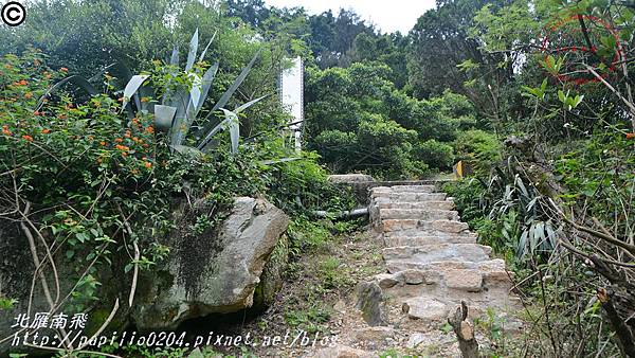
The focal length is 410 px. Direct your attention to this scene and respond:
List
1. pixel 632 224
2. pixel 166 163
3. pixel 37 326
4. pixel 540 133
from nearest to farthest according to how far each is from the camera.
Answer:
pixel 632 224 < pixel 37 326 < pixel 166 163 < pixel 540 133

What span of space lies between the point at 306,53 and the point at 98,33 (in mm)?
3003

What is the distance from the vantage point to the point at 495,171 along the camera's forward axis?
13.3 feet

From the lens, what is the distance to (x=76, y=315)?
6.99 feet

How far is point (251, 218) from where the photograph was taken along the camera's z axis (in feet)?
7.74

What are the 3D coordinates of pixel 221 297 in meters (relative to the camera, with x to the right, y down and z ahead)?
(-0.50, 0.62, 2.17)

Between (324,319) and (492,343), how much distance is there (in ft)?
3.32

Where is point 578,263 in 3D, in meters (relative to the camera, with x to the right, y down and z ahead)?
(0.89, 0.29, 1.41)

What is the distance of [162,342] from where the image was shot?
88.4 inches

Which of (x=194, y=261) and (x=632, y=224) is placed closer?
(x=632, y=224)

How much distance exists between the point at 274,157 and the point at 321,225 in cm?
96

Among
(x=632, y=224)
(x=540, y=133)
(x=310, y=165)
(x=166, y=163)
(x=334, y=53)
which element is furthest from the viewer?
(x=334, y=53)

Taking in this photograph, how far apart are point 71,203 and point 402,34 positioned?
13523mm

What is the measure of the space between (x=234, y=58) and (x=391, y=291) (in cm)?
332

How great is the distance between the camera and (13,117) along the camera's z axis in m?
2.05

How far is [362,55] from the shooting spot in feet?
41.7

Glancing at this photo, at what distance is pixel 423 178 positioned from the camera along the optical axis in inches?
290

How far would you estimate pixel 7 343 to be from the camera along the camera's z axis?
6.81 feet

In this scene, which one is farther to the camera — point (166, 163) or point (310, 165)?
point (310, 165)

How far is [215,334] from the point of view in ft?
7.82

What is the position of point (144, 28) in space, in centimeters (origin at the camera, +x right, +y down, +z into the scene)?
(-190, -166, 452)

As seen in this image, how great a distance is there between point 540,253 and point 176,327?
240 centimetres
